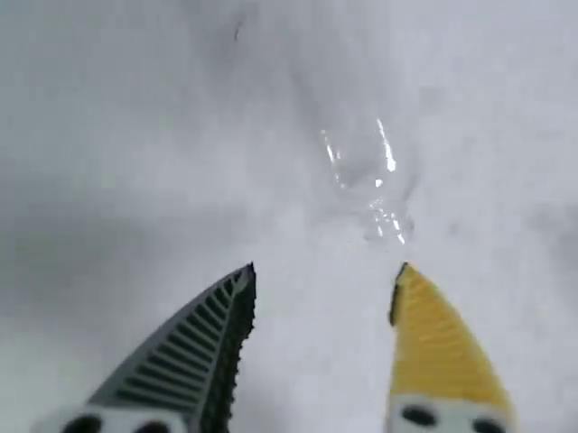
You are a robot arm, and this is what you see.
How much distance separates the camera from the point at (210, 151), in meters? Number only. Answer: 0.177
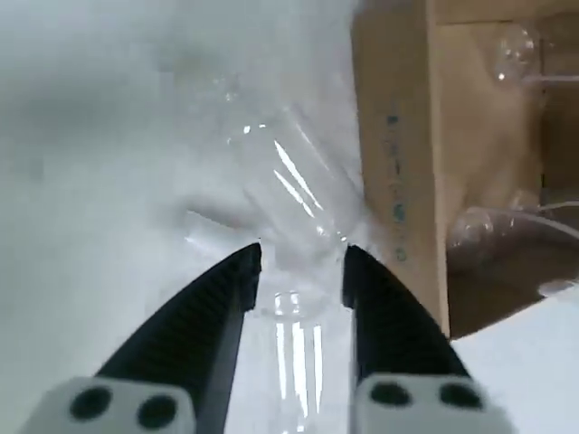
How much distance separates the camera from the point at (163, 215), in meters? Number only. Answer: 0.190
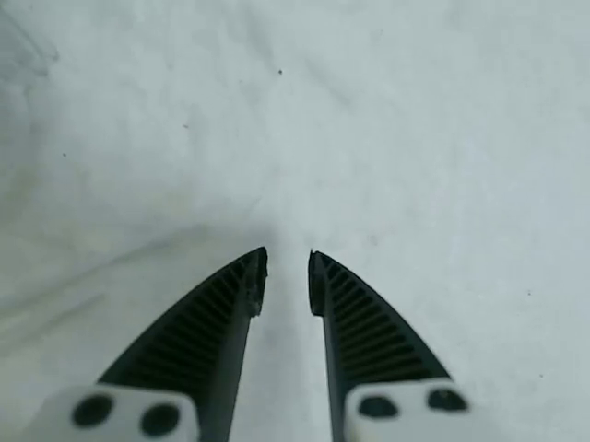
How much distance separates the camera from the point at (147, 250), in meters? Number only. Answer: 0.146
